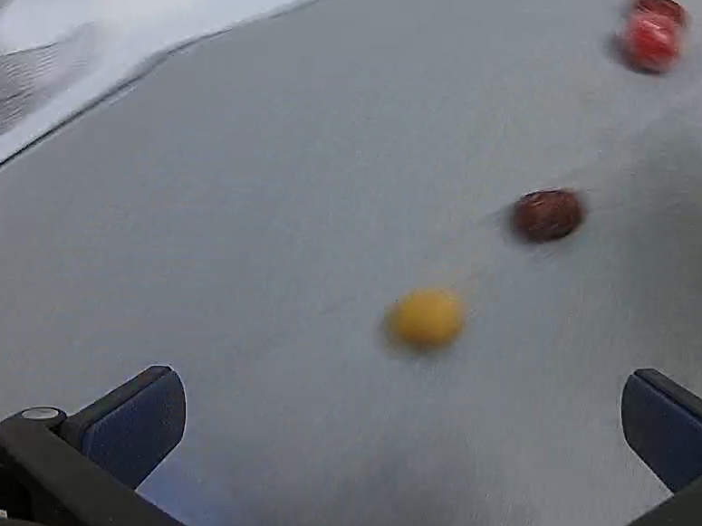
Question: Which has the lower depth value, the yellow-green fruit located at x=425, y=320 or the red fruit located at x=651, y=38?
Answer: yellow-green fruit

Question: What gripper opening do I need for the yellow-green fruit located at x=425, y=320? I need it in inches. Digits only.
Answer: 1.3

